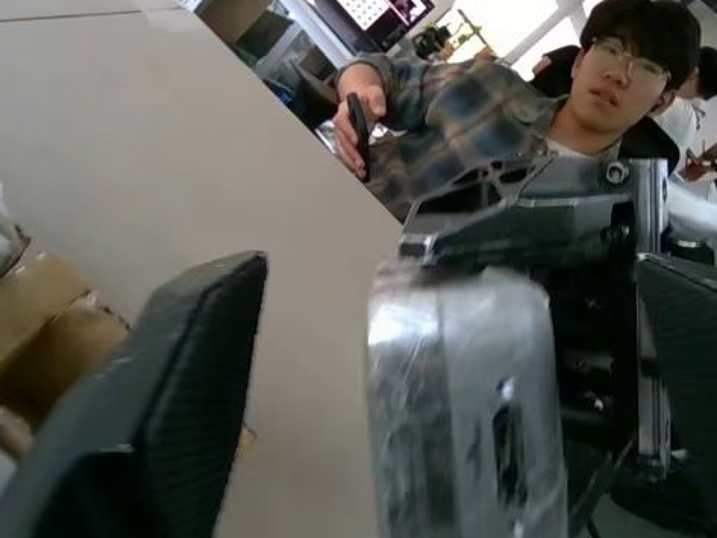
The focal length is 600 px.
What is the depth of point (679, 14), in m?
0.91
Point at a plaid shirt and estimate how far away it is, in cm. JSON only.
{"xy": [467, 112], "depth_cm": 100.4}
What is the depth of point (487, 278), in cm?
9.5
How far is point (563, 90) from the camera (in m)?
1.10
